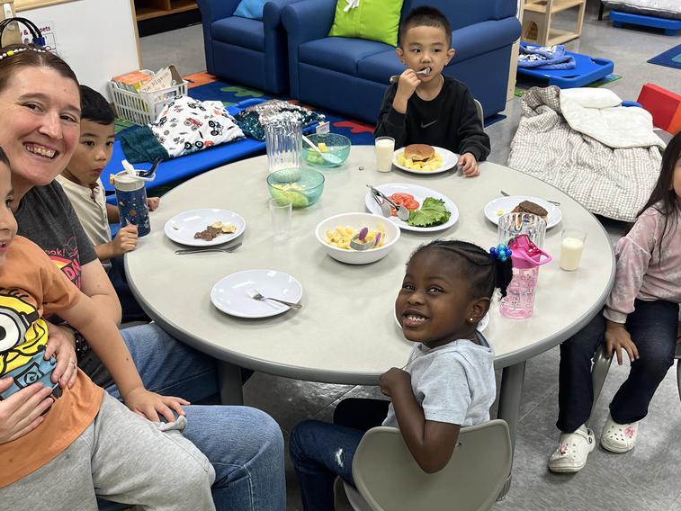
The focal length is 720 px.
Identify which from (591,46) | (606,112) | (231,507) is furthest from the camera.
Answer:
(591,46)

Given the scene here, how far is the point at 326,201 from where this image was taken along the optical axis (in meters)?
2.25

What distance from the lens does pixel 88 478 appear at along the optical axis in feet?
4.56

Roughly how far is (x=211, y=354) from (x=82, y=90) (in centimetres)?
90

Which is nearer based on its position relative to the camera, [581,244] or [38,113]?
[38,113]

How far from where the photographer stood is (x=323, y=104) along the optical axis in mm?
5054

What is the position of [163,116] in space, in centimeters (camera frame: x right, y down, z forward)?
(-91, -71, 374)

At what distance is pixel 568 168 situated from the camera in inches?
150

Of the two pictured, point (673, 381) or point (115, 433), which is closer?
point (115, 433)

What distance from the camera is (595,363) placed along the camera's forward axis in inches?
81.9

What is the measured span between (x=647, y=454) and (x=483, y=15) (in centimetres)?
326

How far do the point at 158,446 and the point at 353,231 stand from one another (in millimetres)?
807

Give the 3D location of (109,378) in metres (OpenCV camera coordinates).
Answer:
(-0.55, 0.29, 1.75)

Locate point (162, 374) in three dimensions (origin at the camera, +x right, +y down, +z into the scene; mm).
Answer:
(-441, 295, 1806)

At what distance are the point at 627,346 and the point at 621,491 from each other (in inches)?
17.1

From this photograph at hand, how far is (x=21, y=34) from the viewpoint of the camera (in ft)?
12.9

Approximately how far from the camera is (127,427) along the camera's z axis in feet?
4.80

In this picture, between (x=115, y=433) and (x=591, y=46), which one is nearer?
(x=115, y=433)

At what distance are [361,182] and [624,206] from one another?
1.64 metres

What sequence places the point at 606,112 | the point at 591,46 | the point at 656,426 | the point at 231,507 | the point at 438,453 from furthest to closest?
the point at 591,46
the point at 606,112
the point at 656,426
the point at 231,507
the point at 438,453

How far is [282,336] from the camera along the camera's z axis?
165 cm

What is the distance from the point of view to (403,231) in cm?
207

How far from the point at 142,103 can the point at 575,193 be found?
2.65 m
